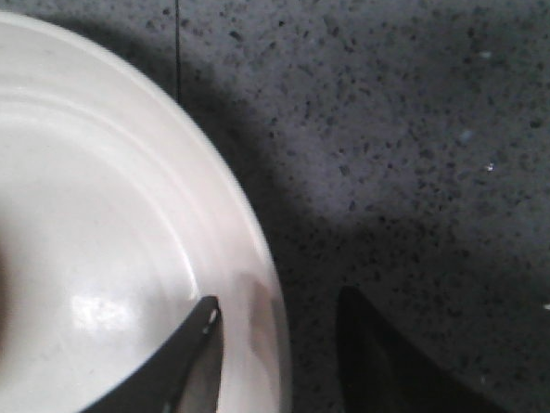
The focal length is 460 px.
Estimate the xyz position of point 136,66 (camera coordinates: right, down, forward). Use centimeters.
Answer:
(-4.6, -4.6, 15.1)

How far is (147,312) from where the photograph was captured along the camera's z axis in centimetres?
14.8

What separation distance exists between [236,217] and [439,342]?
73 millimetres

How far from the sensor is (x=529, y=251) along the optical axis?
136mm

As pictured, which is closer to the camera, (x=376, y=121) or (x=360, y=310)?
(x=360, y=310)

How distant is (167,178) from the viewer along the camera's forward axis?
0.461 ft

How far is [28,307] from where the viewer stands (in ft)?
0.50

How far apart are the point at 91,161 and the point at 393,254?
10.1 centimetres

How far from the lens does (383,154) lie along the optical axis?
141 millimetres

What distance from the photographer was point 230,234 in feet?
0.42

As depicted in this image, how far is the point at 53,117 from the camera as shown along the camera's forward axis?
0.15 metres

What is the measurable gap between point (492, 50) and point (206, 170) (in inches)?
3.65

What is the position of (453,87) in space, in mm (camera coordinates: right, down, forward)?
(54, -36, 139)

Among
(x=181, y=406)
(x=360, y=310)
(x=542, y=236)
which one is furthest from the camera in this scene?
(x=542, y=236)

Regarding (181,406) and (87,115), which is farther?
(87,115)

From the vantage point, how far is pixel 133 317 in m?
0.15

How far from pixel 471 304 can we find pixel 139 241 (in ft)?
0.34

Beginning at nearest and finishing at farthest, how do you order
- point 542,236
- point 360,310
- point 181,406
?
1. point 181,406
2. point 360,310
3. point 542,236

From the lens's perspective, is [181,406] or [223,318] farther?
[223,318]

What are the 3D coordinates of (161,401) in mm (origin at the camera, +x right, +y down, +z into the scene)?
(-17, 30, 70)

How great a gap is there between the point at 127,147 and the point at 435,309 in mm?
107

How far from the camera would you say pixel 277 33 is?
145 millimetres
